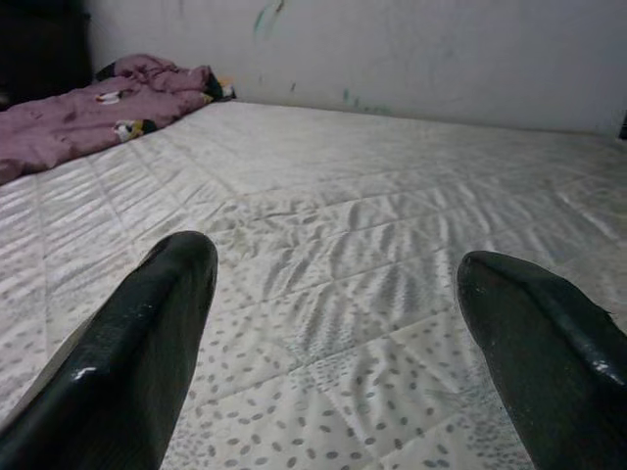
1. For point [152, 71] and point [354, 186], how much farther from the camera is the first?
The front-to-back separation from point [354, 186] back to point [152, 71] is 630 mm.
